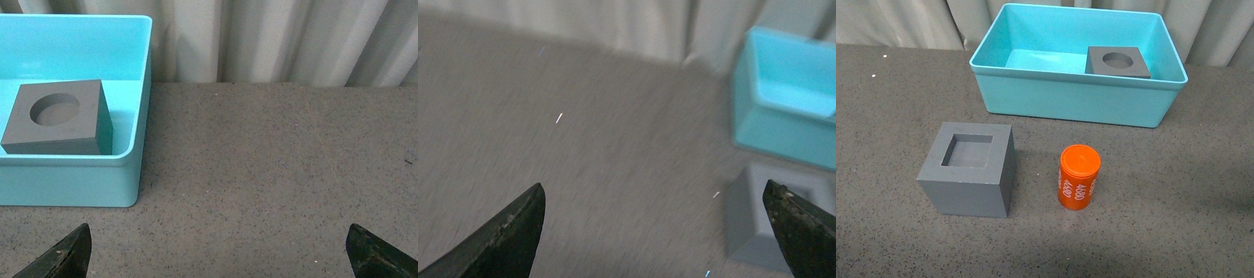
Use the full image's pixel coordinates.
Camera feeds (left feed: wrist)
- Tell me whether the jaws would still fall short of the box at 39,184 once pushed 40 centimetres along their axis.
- nope
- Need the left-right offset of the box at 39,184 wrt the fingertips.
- Approximately 15.0 centimetres to the left.
